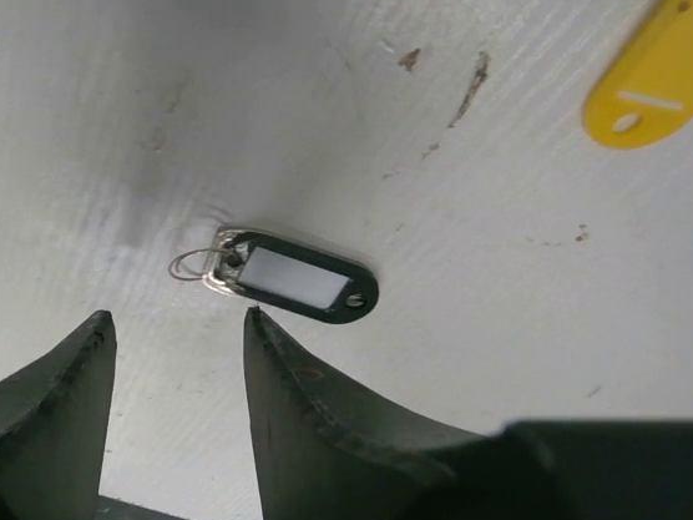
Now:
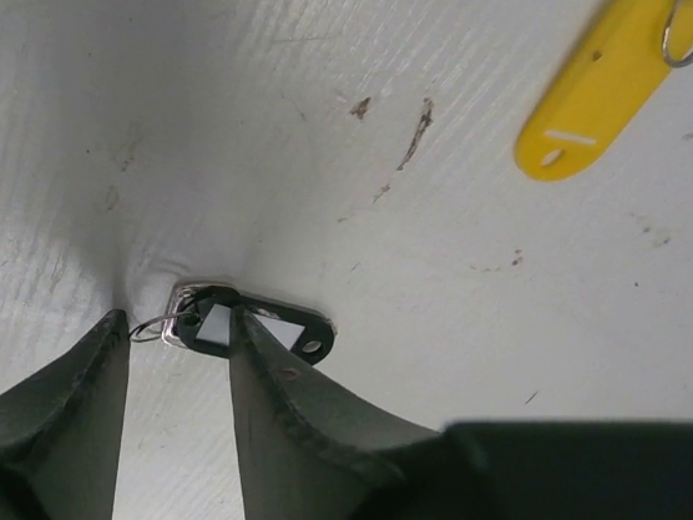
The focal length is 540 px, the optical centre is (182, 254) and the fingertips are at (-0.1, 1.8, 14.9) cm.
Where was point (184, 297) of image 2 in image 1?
[226, 241]
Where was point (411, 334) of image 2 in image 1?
[460, 304]
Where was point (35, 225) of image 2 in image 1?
[88, 160]
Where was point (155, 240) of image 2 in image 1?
[198, 183]
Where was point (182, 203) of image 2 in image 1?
[225, 148]
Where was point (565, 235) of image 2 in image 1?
[641, 211]
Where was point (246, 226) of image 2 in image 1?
[289, 174]
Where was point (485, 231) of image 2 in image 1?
[545, 200]
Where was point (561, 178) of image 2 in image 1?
[637, 147]
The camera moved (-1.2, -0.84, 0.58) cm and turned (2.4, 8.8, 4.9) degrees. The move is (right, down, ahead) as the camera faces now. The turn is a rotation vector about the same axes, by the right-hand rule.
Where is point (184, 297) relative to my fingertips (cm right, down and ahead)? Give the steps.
Match in image 1: (226, 241)
Lens distortion: small
With the camera's turn undone = (226, 241) rotated by (-2.4, -8.8, -4.9) degrees = (143, 263)
Parallax in x = 143 − 184 = -41 px
Pixels from centre = 143 − 182 = -39 px
Depth = (focal length × move right − pixels from centre × move ahead) ÷ parallax = (540 × (-1.2) − (-39) × 0.58) ÷ (-41) = (-648 − (-22.62)) ÷ (-41) = -625.38 ÷ (-41) = 15.3 cm
Right of the camera = (x − centre x) × depth ÷ focal length = (184 − 182) × 15.3 ÷ 540 = 0.1 cm
Down from the camera = (y − centre y) × depth ÷ focal length = (297 − 254) × 15.3 ÷ 540 = 1.2 cm
Offset = (right, down, depth) − fingertips = (0.1, 1.2, 15.3) − (-0.1, 1.8, 14.9) = (0.2, -0.6, 0.4) cm
Between the fingers? maybe
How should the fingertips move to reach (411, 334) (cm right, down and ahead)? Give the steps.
Match in image 1: (460, 304)
Lens distortion: small
With the camera's turn undone = (460, 304) rotated by (-2.4, -8.8, -4.9) degrees = (367, 304)
Parallax in x = 367 − 411 = -44 px
Pixels from centre = 367 − 182 = 185 px
Depth = (focal length × move right − pixels from centre × move ahead) ÷ parallax = (540 × (-1.2) − 185 × 0.58) ÷ (-44) = (-648 − 107.3) ÷ (-44) = -755.3 ÷ (-44) = 17.2 cm
Right of the camera = (x − centre x) × depth ÷ focal length = (411 − 182) × 17.2 ÷ 540 = 7.3 cm
Down from the camera = (y − centre y) × depth ÷ focal length = (334 − 254) × 17.2 ÷ 540 = 2.5 cm
Offset = (right, down, depth) − fingertips = (7.3, 2.5, 17.2) − (-0.1, 1.8, 14.9) = (7.4, 0.7, 2.3) cm
Between the fingers? no
